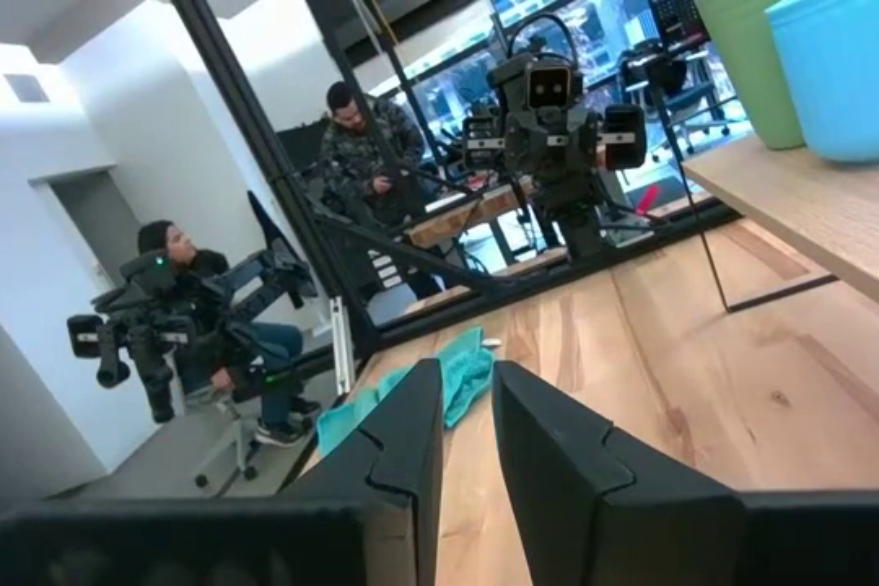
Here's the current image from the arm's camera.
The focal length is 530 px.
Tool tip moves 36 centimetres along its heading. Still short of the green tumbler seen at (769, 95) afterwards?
no
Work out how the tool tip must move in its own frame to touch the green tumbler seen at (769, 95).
right 21 centimetres, up 6 centimetres, forward 27 centimetres
